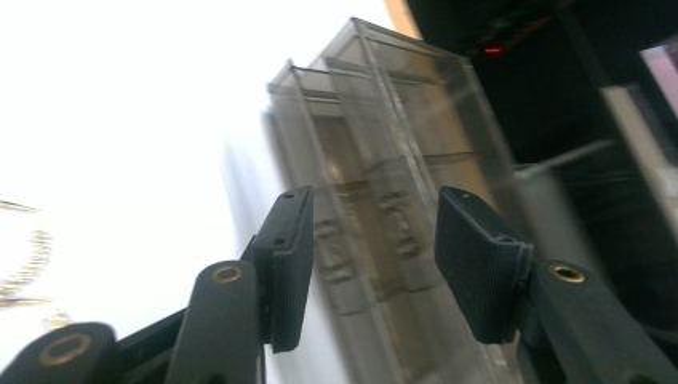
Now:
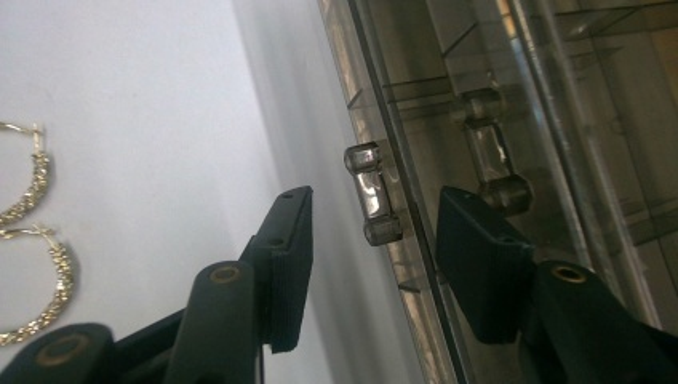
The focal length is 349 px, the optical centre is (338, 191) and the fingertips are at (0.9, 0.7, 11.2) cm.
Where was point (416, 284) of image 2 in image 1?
[359, 310]
